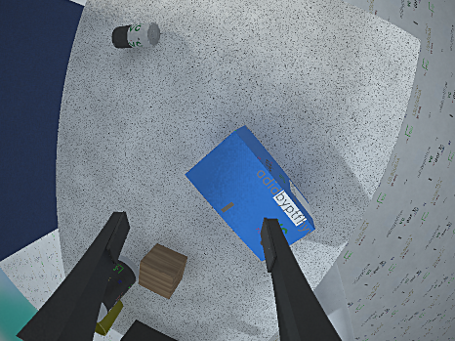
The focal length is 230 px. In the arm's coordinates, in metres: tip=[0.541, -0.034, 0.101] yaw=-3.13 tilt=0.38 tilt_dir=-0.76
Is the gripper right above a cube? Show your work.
Cube: pixel (161, 270)
Where the gripper would land: (227, 178)
Offset right in the picture ≈ -0.092 m
Offset up in the picture ≈ -0.159 m
Picture right, in the arm's axes = (cos(yaw), sin(yaw)) = (cos(-3.13), sin(-3.13)) = (-1.000, -0.012)
Picture up, in the arm's axes = (-sin(yaw), cos(yaw)) = (0.012, -1.000)
Move = offset right × picture right + offset up × picture up = -0.092 × (-1.000, -0.012) + (-0.159) × (0.012, -1.000) = (0.090, 0.160) m
Target = tip + move = (0.541, -0.034) + (0.090, 0.160) = (0.631, 0.126) m
Distance to move = √(0.090² + 0.160²) = 0.184 m
Lined up (within 0.02 m)? 0.184 ≥ 0.02, so no
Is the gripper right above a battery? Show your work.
Battery: pixel (136, 35)
Where the gripper would land: (227, 178)
Offset right in the picture ≈ -0.134 m
Offset up in the picture ≈ 0.160 m
Picture right, in the arm's axes = (cos(yaw), sin(yaw)) = (cos(-3.13), sin(-3.13)) = (-1.000, -0.012)
Picture up, in the arm's axes = (-sin(yaw), cos(yaw)) = (0.012, -1.000)
Move = offset right × picture right + offset up × picture up = -0.134 × (-1.000, -0.012) + 0.160 × (0.012, -1.000) = (0.136, -0.158) m
Target = tip + move = (0.541, -0.034) + (0.136, -0.158) = (0.677, -0.192) m
Distance to move = √(0.136² + (-0.158)²) = 0.208 m
Lined up (within 0.02 m)? 0.208 ≥ 0.02, so no
